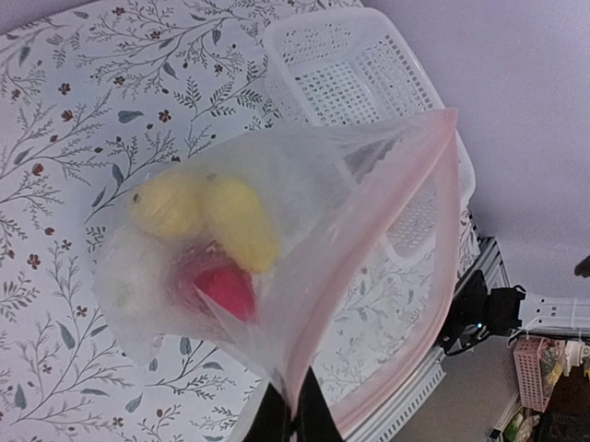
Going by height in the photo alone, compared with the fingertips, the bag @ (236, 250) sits higher.
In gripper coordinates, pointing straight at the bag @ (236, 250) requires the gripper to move down.
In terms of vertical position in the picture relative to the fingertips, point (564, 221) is further up.
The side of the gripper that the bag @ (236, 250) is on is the left.
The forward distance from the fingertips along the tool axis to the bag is 14.7 cm.
